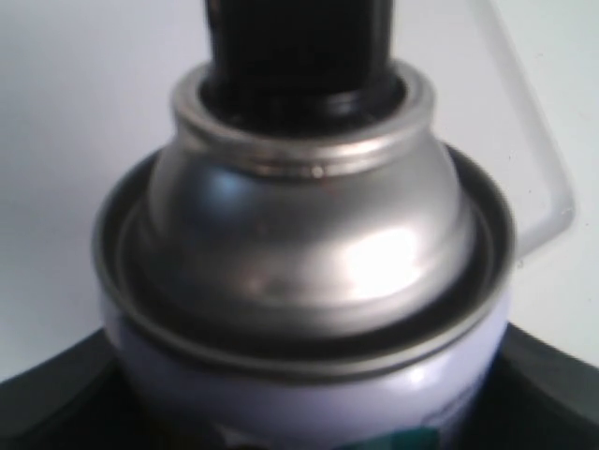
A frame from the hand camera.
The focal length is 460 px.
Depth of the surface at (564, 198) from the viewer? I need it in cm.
About 37.1 cm from the camera.
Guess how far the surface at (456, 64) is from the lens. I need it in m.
It's 0.346 m away.
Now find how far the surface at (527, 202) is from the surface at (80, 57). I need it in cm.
That's roughly 31.2 cm.
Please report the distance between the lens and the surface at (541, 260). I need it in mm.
The depth is 344 mm.
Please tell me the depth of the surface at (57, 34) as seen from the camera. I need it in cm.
Depth: 22.4 cm.
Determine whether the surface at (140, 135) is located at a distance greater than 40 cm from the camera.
No
